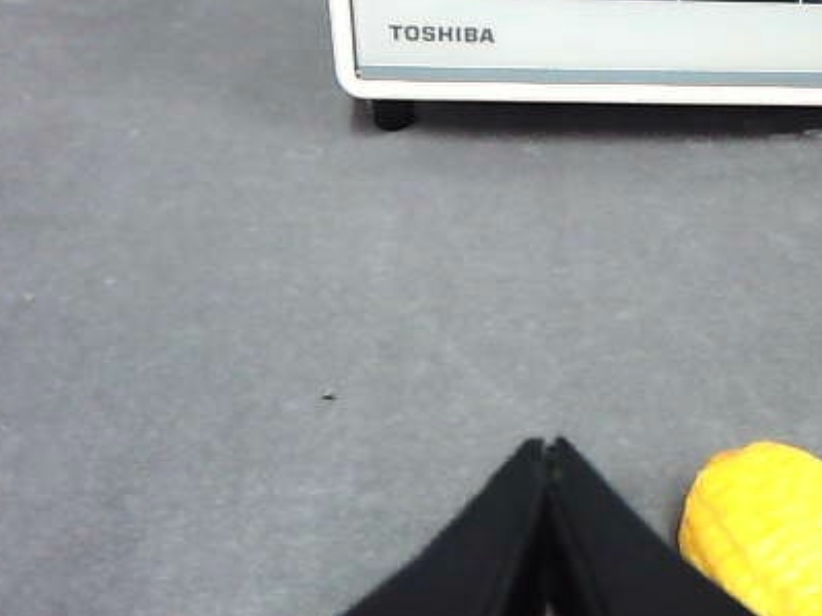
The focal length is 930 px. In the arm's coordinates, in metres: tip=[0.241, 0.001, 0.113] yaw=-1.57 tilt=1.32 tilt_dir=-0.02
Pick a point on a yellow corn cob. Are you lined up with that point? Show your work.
Yellow corn cob: at (779, 528)
Spot straight below the gripper: below the picture
Error right in the picture ≈ 0.055 m
Error up in the picture ≈ 0.057 m
Picture right, in the arm's axes = (cos(yaw), sin(yaw)) = (cos(-1.57), sin(-1.57)) = (0.001, -1.000)
Picture up, in the arm's axes = (-sin(yaw), cos(yaw)) = (1.000, 0.001)
Move = error right * picture right + error up * picture up = 0.055 * (0.001, -1.000) + 0.057 * (1.000, 0.001) = (0.057, -0.055) m
Target = tip + move = (0.241, 0.001) + (0.057, -0.055) = (0.298, -0.054) m
Distance to move = sqrt(0.057^2 + (-0.055)^2) = 0.079 m
Lined up (within 0.02 m)? 0.079 >= 0.02, so no
